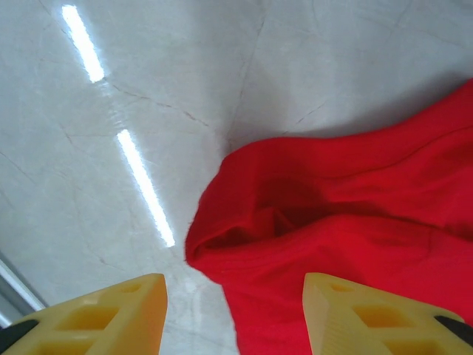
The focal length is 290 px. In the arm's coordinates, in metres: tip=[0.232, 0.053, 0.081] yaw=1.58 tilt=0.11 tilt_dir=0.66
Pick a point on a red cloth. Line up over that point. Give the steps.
Red cloth: at (370, 208)
Spot straight below the gripper: (230, 247)
Gap right in the picture ≈ 0.075 m
Gap up in the picture ≈ -0.014 m (as if seen from straight overhead; perspective puts the point's pixel above the landing spot)
Picture right, in the arm's axes = (cos(yaw), sin(yaw)) = (cos(1.58), sin(1.58)) = (-0.009, 1.000)
Picture up, in the arm's axes = (-sin(yaw), cos(yaw)) = (-1.000, -0.009)
Move = gap right × picture right + gap up × picture up = 0.075 × (-0.009, 1.000) + (-0.014) × (-1.000, -0.009) = (0.013, 0.075) m
New position = tip + move = (0.232, 0.053) + (0.013, 0.075) = (0.245, 0.128) m
Length of the move = √(0.013² + 0.075²) = 0.076 m
Lined up already (within 0.02 m)? 0.076 ≥ 0.02, so no
